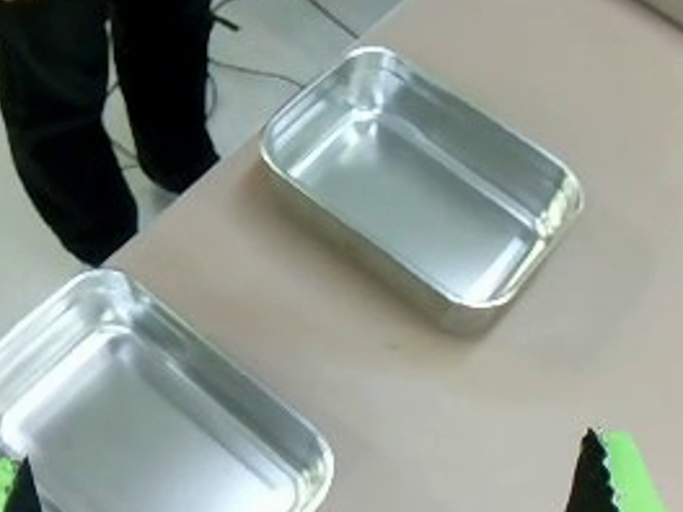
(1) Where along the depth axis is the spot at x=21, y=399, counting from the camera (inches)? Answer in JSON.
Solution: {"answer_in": 20.1}
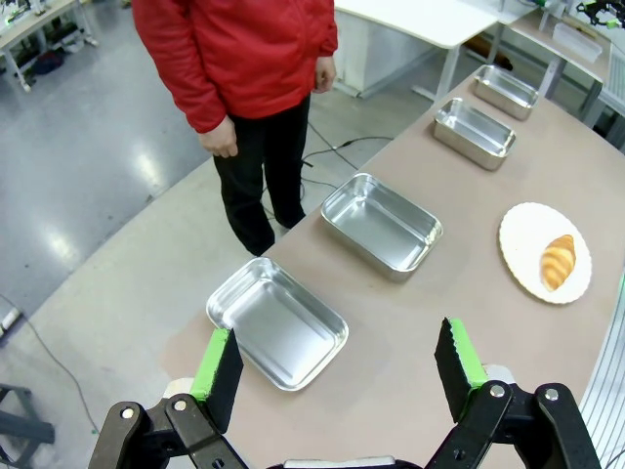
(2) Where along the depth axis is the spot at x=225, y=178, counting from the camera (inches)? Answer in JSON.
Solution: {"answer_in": 43.7}
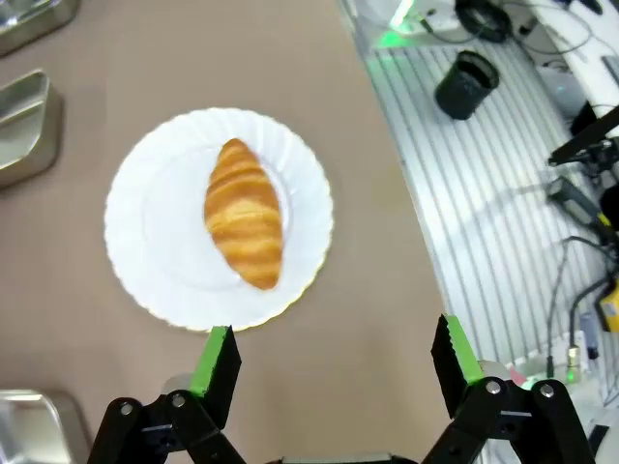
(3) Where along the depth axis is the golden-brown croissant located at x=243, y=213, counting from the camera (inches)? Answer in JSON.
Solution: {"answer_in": 11.2}
